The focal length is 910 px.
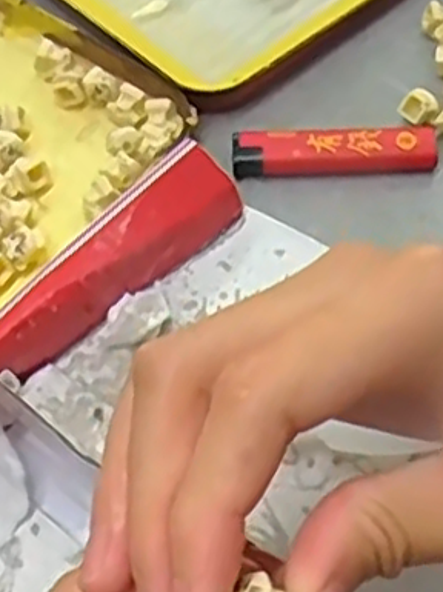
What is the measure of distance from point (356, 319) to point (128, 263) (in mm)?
157

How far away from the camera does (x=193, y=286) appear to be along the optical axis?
33.0 centimetres

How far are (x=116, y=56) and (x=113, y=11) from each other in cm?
3.5

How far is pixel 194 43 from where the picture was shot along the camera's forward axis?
1.279ft

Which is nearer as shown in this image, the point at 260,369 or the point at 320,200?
the point at 260,369

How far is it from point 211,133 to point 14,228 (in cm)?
8.8

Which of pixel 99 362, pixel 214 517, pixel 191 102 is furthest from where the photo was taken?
pixel 191 102

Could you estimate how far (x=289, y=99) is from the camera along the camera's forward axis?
1.242ft

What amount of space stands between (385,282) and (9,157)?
0.219 meters

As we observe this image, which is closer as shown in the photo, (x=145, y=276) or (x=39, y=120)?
(x=145, y=276)

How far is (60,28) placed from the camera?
0.386 metres

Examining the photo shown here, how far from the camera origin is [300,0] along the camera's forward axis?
0.403 meters

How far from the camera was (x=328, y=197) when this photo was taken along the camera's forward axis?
345 millimetres

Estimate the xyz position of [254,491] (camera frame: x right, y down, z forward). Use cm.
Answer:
(0.6, 3.4, 16.5)

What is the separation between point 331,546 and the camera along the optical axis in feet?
0.571

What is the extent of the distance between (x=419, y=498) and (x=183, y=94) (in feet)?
0.735

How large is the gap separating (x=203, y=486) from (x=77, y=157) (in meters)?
0.225

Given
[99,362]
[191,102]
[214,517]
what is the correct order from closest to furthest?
[214,517], [99,362], [191,102]

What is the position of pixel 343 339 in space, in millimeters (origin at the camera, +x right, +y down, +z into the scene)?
(22, 8, 169)

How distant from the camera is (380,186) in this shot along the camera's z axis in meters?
0.349

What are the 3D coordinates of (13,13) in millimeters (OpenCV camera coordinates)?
(-93, -126, 395)

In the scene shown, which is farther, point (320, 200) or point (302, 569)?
point (320, 200)

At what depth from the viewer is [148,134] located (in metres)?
0.353
